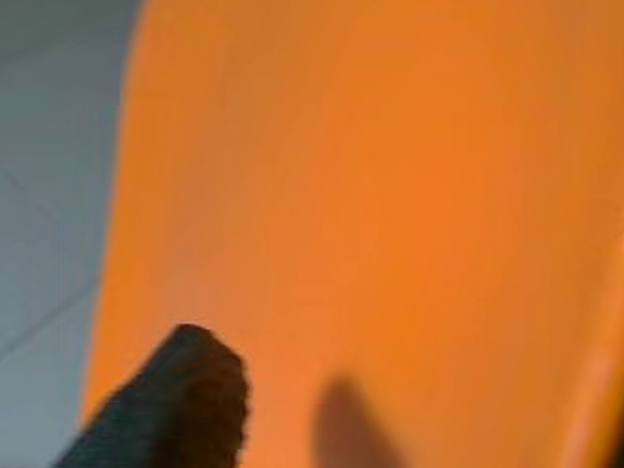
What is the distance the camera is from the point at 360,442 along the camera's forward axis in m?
0.11

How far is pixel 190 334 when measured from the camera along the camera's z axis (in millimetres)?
95

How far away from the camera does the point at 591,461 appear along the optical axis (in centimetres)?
6.5

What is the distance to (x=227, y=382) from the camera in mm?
90

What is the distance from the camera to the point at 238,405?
0.295 ft

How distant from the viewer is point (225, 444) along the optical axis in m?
0.08

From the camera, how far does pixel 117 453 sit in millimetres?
71

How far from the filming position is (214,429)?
82mm

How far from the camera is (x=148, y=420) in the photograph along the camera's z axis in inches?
2.98
